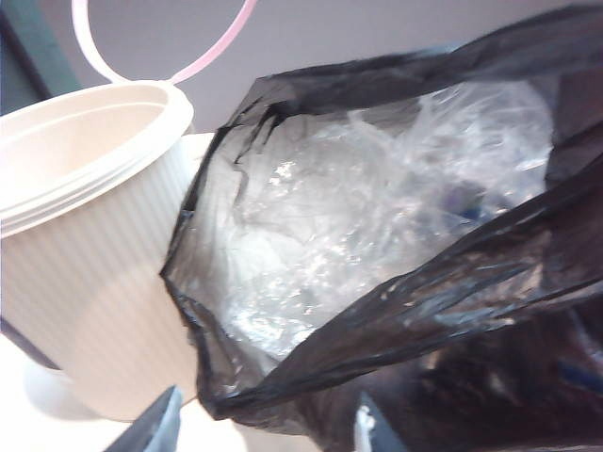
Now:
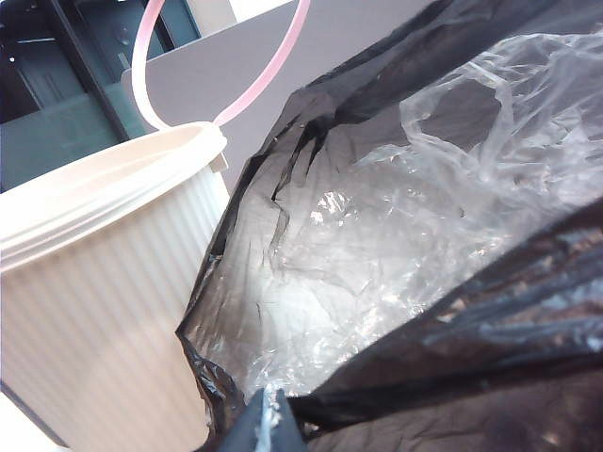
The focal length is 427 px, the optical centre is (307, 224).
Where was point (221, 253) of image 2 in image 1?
[193, 209]
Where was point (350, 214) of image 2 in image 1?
[300, 179]
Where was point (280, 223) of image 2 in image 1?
[242, 184]
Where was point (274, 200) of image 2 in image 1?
[237, 163]
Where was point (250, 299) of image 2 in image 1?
[217, 247]
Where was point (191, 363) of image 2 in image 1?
[175, 299]
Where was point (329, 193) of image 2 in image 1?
[284, 163]
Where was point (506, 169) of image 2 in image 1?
[422, 152]
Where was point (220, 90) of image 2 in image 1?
[151, 24]
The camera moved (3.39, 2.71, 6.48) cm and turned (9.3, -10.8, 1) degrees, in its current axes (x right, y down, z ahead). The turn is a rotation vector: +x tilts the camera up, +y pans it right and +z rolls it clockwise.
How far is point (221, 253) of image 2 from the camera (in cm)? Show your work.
In image 1: (193, 209)
Lens distortion: small
Corrected for the turn = (193, 209) rotated by (-9.3, 10.8, -1) degrees = (276, 279)
Parallax in x = 276 - 221 = 55 px
Pixels from centre = 276 - 307 = -31 px
Depth = (focal length * move right - pixels from centre * move ahead) / parallax = (427 * 3.39 - (-31) * 6.48) / 55 = (1447.53 - (-200.88)) / 55 = 1648.41 / 55 = 30.0 cm
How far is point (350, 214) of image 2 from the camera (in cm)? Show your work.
In image 1: (300, 179)
Lens distortion: small
Corrected for the turn = (300, 179) rotated by (-9.3, 10.8, -1) degrees = (381, 248)
Parallax in y = 248 - 214 = 34 px
Pixels from centre = 248 - 224 = 24 px
Depth = (focal length * move down - pixels from centre * move ahead) / parallax = (427 * 2.71 - 24 * 6.48) / 34 = (1157.17 - 155.52) / 34 = 1001.65 / 34 = 29.5 cm
